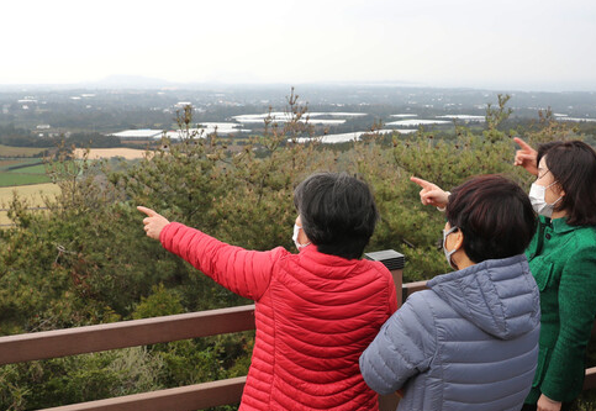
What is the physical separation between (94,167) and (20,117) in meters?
14.2

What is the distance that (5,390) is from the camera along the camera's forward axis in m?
4.78

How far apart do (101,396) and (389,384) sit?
15.0ft

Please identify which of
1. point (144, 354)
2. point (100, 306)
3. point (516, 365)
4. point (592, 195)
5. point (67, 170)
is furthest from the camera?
point (67, 170)

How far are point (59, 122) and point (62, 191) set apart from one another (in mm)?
8060

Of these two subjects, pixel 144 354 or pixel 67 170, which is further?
pixel 67 170

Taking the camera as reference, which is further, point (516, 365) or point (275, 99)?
point (275, 99)

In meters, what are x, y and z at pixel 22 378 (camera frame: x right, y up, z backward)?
(-2.31, -1.46, -4.98)

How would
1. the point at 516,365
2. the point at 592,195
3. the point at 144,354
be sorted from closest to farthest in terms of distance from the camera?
1. the point at 516,365
2. the point at 592,195
3. the point at 144,354

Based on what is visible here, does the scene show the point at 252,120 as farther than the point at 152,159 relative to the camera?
Yes

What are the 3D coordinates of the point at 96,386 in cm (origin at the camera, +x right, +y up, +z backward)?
(-178, -161, -521)

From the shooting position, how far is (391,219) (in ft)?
26.8

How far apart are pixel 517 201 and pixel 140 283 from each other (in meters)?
7.95

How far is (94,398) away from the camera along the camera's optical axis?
5153 mm

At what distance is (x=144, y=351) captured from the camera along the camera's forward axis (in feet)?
19.7

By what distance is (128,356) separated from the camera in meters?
5.71

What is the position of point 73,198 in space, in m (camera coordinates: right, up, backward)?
(-3.95, 0.12, -10.58)

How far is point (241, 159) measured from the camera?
394 inches

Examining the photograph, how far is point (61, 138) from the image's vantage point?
13.3 m

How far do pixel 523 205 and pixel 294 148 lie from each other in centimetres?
964

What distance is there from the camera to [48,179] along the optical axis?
11.9 metres

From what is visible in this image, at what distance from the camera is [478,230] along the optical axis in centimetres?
133

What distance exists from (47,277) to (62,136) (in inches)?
245
